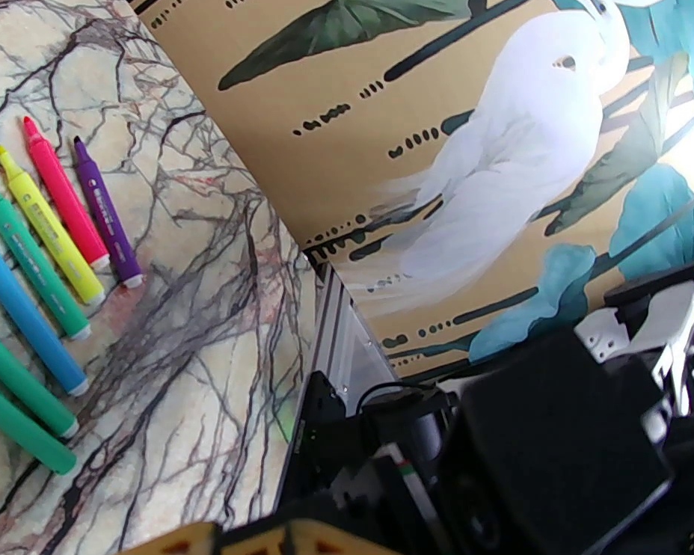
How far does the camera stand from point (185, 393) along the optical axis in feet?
1.13

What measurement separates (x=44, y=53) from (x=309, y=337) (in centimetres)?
41.0

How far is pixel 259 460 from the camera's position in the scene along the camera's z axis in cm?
39.7

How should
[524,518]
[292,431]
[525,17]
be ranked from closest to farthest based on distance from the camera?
1. [524,518]
2. [292,431]
3. [525,17]

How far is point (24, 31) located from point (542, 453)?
43.6cm

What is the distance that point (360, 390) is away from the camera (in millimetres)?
654

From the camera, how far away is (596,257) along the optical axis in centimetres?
69.9

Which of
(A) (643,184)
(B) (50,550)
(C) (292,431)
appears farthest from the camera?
(A) (643,184)

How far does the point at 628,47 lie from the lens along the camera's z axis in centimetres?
52.8

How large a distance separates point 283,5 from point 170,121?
21.6 centimetres

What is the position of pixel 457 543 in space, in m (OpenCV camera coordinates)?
(0.035, 0.074, 0.125)

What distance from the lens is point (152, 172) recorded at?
0.41m

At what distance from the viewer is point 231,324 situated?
437 millimetres

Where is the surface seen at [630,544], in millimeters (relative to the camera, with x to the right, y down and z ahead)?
(112, 94, 138)

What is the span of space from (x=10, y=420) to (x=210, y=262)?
263 millimetres

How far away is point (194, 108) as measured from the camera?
523mm

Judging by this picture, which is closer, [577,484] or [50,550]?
[577,484]

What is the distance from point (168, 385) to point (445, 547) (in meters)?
0.26

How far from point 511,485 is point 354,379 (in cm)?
57.8

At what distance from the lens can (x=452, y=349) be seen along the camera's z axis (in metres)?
0.81

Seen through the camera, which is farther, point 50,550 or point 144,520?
point 144,520

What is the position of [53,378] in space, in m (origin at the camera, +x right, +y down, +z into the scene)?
(-0.165, 0.058, 0.244)

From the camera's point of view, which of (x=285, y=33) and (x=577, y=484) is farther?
(x=285, y=33)
